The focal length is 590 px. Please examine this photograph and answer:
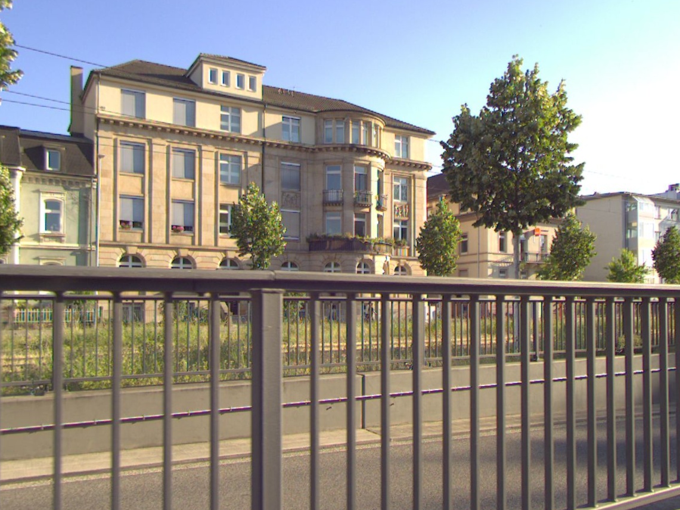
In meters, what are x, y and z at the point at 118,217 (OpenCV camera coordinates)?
(-16.28, -2.67, 42.95)

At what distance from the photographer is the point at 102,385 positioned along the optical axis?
6373 mm

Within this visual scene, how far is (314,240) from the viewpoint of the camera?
46.6m

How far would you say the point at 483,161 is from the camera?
11.4 meters

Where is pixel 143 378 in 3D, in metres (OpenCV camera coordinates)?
(-2.62, 1.58, 7.71)

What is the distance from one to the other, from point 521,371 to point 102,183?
36141mm

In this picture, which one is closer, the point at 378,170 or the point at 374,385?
the point at 374,385

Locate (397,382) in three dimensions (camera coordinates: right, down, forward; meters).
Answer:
(0.80, 1.69, 8.03)

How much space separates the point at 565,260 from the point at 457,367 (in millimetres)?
27319

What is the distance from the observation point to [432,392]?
332 inches

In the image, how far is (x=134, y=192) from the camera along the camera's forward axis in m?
40.8

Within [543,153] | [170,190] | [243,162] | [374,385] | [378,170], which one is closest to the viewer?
[374,385]

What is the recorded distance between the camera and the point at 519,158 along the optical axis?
11.4 meters

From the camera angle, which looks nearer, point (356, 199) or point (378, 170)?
point (356, 199)

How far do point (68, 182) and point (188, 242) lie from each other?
8.68 metres

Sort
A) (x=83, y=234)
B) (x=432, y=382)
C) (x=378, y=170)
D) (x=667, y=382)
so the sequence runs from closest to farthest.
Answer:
(x=667, y=382), (x=432, y=382), (x=83, y=234), (x=378, y=170)

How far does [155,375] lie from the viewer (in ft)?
25.1

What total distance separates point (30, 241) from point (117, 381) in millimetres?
34369

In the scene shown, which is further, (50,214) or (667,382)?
(50,214)

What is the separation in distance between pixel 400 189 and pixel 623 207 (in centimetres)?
3114

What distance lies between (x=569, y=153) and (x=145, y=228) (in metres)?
34.1

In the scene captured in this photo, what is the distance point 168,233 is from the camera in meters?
41.7

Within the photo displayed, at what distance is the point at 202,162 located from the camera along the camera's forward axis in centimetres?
4326
